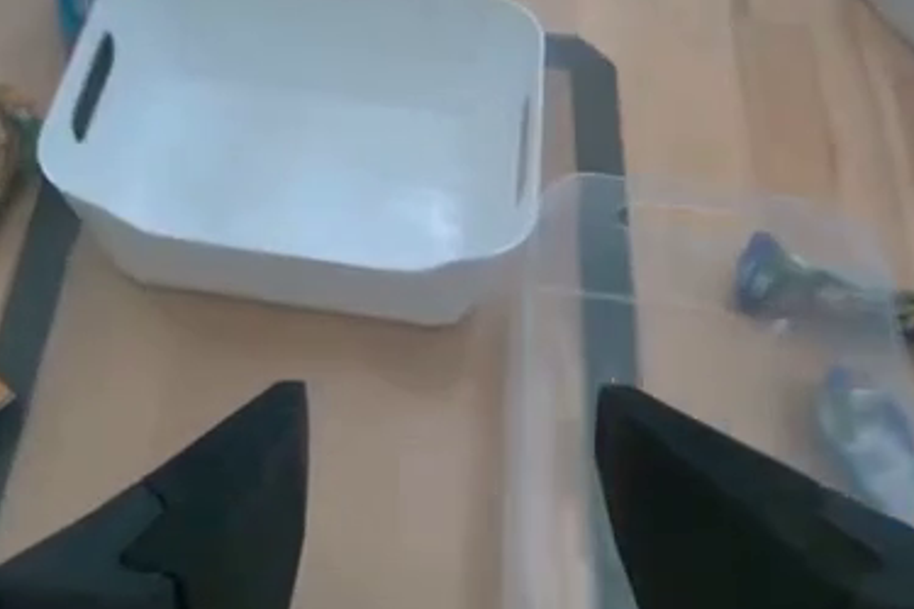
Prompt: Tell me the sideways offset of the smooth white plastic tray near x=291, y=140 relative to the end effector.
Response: left by 5.6 centimetres

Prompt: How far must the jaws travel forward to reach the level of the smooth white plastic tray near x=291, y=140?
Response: 32.0 centimetres

